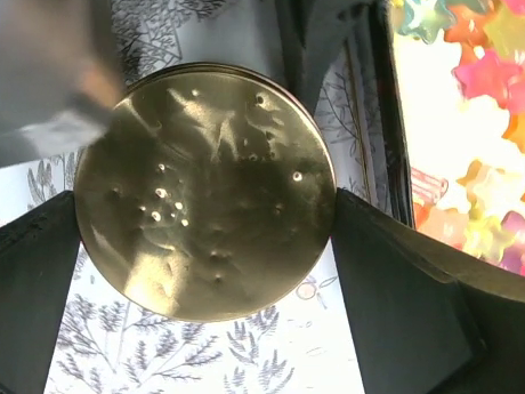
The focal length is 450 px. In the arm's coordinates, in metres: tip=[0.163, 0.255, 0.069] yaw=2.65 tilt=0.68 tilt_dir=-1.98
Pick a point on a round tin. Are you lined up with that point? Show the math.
Round tin: pixel (204, 190)
Spot straight below the gripper: (207, 200)
Error right in the picture ~ 0.000 m
Error up in the picture ~ 0.007 m
Picture right, in the arm's axes = (cos(yaw), sin(yaw)) = (cos(2.65), sin(2.65)) = (-0.882, 0.472)
Picture up, in the arm's axes = (-sin(yaw), cos(yaw)) = (-0.472, -0.882)
Move = error right * picture right + error up * picture up = 0.000 * (-0.882, 0.472) + 0.007 * (-0.472, -0.882) = (-0.003, -0.006) m
New position = tip + move = (0.163, 0.255) + (-0.003, -0.006) = (0.160, 0.249) m
Length of the move = sqrt((-0.003)**2 + (-0.006)**2) = 0.007 m
Lined up (within 0.02 m)? 0.007 < 0.02, so yes
